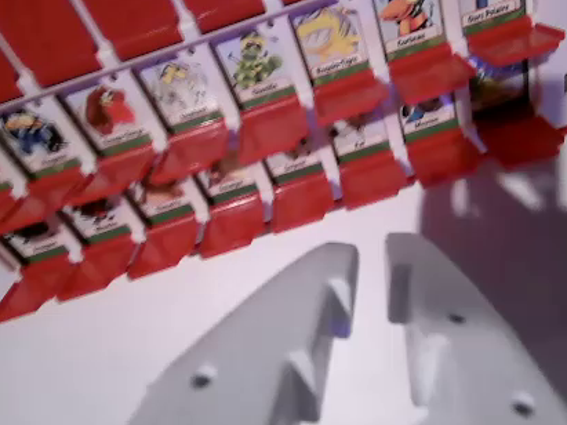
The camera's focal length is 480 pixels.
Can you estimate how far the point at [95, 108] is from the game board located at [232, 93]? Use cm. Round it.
5 centimetres
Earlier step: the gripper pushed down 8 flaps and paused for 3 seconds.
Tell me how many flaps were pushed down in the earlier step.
8 flaps
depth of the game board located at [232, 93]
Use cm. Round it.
20 centimetres
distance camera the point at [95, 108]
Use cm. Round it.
20 centimetres
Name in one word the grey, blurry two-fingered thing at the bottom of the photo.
Gripper
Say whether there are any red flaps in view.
Yes, several.
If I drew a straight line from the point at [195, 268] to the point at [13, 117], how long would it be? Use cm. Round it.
10 centimetres
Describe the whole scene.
Tilted rows of red plastic flaps holding small cards with cartoon characters run across the top of the photo, above a pale surface. Two blurry grey gripper fingers reach up from the bottom, and a dark shadow falls on the right side.
